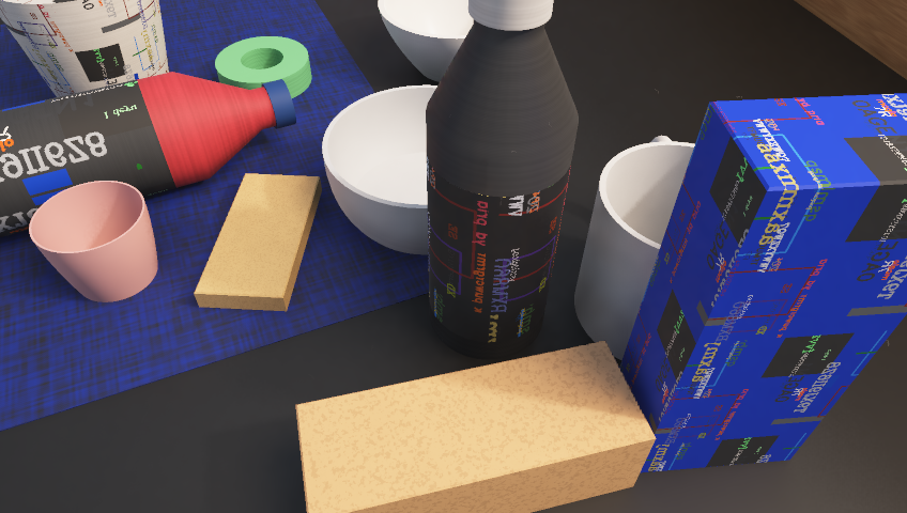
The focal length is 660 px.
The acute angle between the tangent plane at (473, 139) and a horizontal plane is 64 deg.
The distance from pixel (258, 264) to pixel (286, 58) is 21.2 cm.
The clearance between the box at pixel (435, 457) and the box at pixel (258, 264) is 8.7 cm.
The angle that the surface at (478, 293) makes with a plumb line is 0 deg.
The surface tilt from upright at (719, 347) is 0 deg.
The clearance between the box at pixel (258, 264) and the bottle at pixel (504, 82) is 7.7 cm.
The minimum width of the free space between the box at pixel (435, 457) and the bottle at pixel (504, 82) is 3.0 cm.
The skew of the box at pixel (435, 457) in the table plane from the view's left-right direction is 14 deg.
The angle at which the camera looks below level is 46 deg.
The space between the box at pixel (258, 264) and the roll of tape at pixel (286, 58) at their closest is 9.6 cm.
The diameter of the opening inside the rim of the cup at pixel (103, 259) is 5.4 cm.
